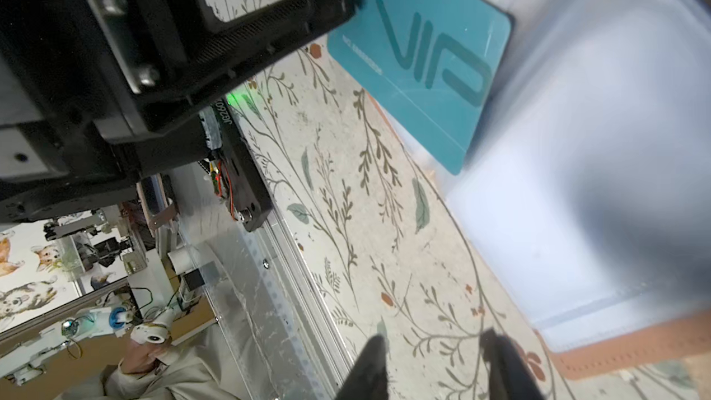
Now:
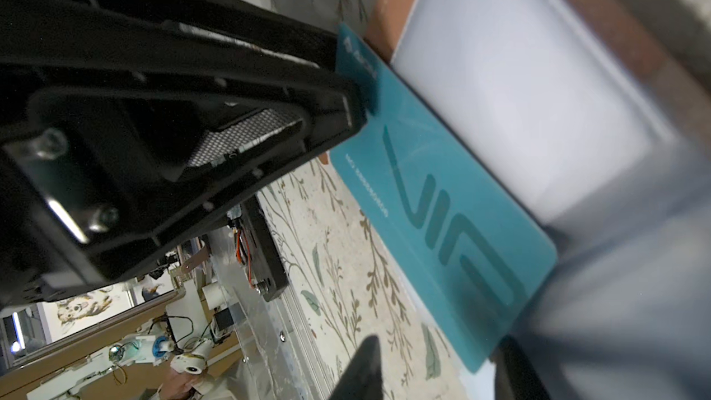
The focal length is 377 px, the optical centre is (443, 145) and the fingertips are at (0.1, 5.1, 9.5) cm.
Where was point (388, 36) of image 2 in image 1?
out of view
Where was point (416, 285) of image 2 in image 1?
[408, 126]
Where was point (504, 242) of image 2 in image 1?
[476, 40]
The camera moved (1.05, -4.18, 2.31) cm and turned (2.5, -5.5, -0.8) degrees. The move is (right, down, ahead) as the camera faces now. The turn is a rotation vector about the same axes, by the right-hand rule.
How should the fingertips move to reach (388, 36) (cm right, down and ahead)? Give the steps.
Match in image 1: out of view, so can't triangulate
Depth ~ 10.8 cm
Right of the camera ~ -1.6 cm
Down from the camera ~ -2.9 cm
From the fingertips = (right, down, depth) - fingertips = (-1.6, -2.9, 10.8) - (0.1, 5.1, 9.5) = (-1.7, -8.0, 1.3) cm
Between the fingers? no
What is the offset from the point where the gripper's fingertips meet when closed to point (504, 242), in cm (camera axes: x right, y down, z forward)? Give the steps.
Match in image 1: (476, 40)
Lens distortion: small, but non-square pixels can throw off triangulation
Depth ~ 8.8 cm
Right of the camera ~ 1.4 cm
Down from the camera ~ 2.1 cm
From the fingertips = (right, down, depth) - fingertips = (1.4, 2.1, 8.8) - (0.1, 5.1, 9.5) = (1.3, -3.0, -0.7) cm
Between the fingers? no
